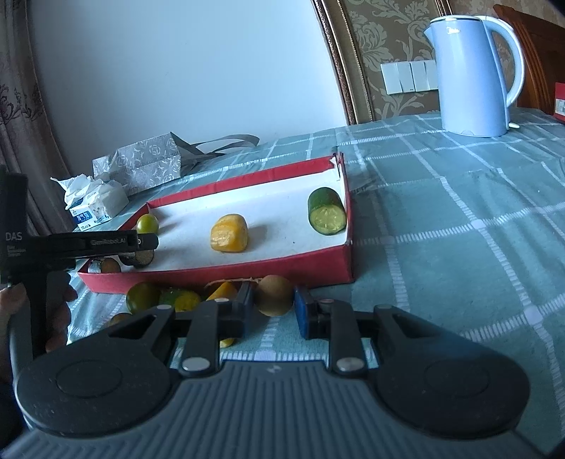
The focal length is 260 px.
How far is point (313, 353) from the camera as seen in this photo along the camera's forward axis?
143 mm

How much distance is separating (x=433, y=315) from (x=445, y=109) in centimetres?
45.3

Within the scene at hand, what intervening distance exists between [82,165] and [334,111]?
44.38 inches

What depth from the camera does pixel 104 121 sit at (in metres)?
0.865

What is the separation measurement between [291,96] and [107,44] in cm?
76.9

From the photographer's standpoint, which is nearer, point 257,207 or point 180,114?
point 257,207

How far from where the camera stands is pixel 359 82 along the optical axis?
611 millimetres

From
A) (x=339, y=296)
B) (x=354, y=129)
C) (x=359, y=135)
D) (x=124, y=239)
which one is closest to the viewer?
(x=339, y=296)

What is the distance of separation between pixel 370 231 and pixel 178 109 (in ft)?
2.654

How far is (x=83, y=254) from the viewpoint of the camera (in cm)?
17.3

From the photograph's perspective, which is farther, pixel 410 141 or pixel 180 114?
pixel 180 114

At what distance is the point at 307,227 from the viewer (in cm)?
26.3

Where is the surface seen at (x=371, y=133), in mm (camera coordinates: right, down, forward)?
(204, -188, 494)

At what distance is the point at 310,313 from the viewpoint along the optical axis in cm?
9.5

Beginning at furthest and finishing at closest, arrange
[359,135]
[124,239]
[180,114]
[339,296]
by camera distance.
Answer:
[180,114]
[359,135]
[124,239]
[339,296]

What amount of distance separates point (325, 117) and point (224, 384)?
794 millimetres

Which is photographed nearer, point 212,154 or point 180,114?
point 212,154

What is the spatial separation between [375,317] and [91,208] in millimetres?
633

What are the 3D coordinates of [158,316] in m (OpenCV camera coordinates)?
(-0.038, 0.031, 0.079)

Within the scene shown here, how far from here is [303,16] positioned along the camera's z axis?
0.584 m

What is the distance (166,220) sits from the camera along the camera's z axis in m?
0.398

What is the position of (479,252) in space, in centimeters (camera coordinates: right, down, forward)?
(16.3, 2.2, 16.0)

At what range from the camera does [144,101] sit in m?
0.803
